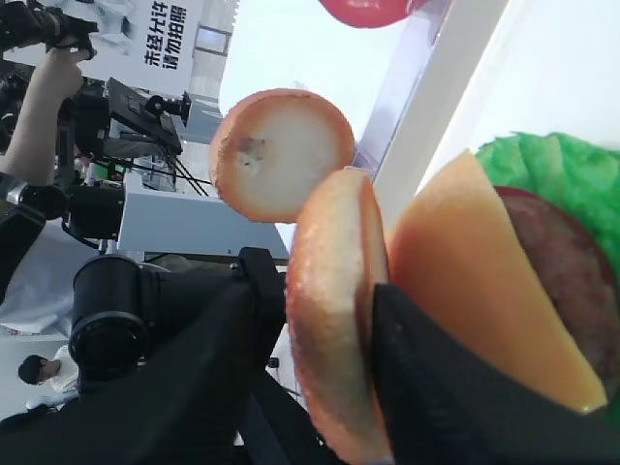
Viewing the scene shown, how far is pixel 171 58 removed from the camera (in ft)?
8.393

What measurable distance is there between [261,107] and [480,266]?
0.571ft

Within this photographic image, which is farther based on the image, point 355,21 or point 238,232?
point 238,232

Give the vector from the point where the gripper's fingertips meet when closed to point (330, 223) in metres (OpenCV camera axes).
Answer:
(0.005, -0.024, -0.005)

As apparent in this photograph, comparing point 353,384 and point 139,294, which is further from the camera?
point 139,294

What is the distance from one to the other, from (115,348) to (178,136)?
0.874m

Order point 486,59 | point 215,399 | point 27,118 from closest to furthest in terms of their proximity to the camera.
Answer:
point 215,399 < point 486,59 < point 27,118

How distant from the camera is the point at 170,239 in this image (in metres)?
0.955

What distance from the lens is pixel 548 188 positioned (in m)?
0.172

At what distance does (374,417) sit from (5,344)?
3.207m

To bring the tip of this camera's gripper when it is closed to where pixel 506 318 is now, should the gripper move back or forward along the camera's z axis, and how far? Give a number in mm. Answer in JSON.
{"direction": "forward", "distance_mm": 24}

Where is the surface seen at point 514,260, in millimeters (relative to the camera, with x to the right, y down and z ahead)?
(62, 13, 147)

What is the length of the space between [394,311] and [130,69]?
2746 millimetres

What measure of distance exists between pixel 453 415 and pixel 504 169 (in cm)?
14.1

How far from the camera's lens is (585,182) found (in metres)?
0.160

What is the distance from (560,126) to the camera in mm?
196

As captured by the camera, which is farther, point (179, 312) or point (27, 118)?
point (27, 118)

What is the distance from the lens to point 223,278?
48.9 cm

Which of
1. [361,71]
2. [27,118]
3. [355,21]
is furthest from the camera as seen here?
[27,118]

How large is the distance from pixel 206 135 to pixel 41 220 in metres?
0.899

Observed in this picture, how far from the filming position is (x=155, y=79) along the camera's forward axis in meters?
2.588

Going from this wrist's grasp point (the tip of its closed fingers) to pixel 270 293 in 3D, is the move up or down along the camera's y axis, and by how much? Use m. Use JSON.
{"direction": "down", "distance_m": 0.048}

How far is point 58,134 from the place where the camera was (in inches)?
55.25

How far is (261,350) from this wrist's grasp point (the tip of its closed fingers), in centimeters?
36.3

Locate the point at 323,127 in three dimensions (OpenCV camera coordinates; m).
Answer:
(0.007, -0.057, 0.301)

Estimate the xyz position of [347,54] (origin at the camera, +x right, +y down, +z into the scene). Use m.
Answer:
(0.027, -0.125, 0.365)

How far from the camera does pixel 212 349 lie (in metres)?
0.085
